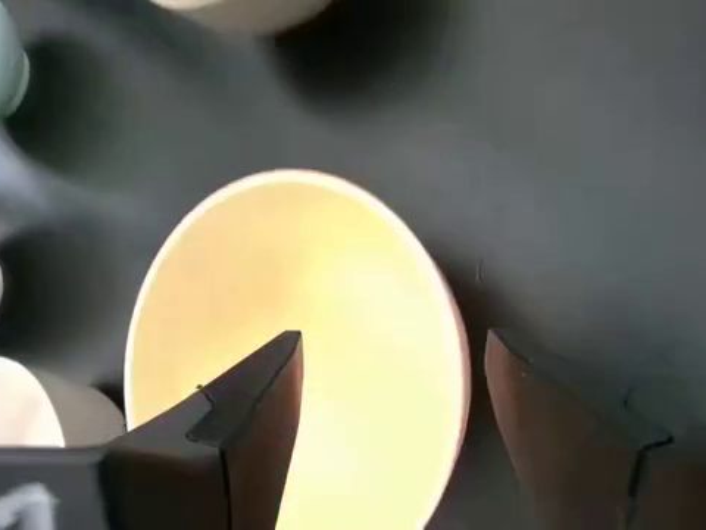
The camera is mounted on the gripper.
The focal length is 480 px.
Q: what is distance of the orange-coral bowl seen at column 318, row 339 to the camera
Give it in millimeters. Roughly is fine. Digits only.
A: 233
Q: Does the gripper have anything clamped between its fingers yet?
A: No, the fingers are still apart
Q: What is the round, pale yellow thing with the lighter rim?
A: A bowl
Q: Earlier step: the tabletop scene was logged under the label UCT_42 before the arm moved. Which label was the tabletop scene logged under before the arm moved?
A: UCT_42
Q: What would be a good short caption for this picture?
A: Open gripper over a bowl's rim
